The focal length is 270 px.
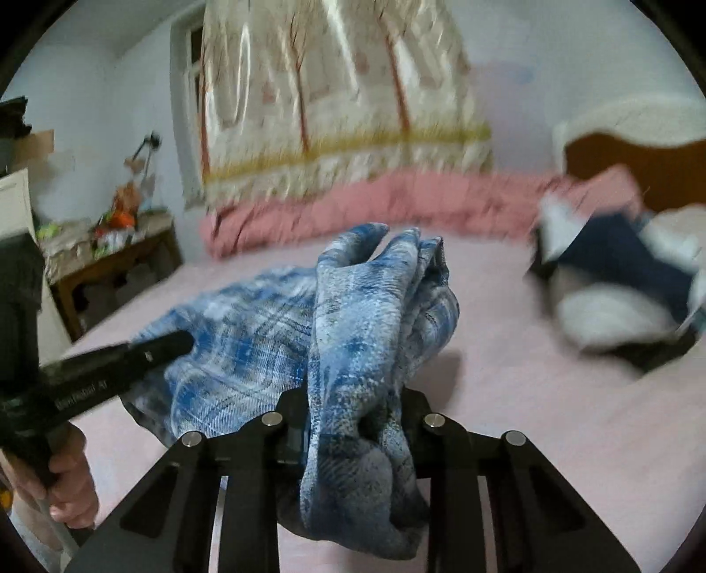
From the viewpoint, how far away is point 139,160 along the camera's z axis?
3.867ft

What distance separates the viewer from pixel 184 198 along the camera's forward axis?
57.04 inches

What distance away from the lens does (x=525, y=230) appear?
64.2 cm

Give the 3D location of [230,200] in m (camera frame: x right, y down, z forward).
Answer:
(-0.639, -0.508, 1.277)

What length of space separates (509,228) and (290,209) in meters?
0.903

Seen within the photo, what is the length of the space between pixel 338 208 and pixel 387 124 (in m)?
0.506

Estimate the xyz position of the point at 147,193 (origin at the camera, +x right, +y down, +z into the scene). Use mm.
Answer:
(-1456, -737, 1438)

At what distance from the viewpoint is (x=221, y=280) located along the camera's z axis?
80.1 centimetres

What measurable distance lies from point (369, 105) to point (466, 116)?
47.7cm

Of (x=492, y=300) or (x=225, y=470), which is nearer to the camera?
(x=225, y=470)

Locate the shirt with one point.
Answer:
(367, 317)

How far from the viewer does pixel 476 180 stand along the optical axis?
2.738ft

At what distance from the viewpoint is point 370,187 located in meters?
1.056

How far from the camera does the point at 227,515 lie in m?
0.041

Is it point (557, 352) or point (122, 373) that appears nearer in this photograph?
point (122, 373)

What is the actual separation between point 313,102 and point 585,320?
1395mm

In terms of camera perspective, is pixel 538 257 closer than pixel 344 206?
Yes

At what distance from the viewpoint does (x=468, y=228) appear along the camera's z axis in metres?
0.760
